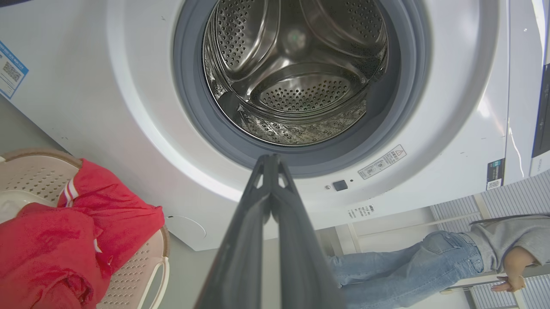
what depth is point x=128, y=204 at I'd estimate 14.8 inches.
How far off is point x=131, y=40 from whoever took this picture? Roughly 11.2 inches.
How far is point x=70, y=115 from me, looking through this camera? The camera is 13.7 inches from point x=70, y=115.
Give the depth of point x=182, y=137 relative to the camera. Estimated at 14.7 inches.
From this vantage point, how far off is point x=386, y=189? Maybe 14.6 inches.
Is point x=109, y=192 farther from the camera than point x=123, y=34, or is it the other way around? Probably point x=109, y=192.
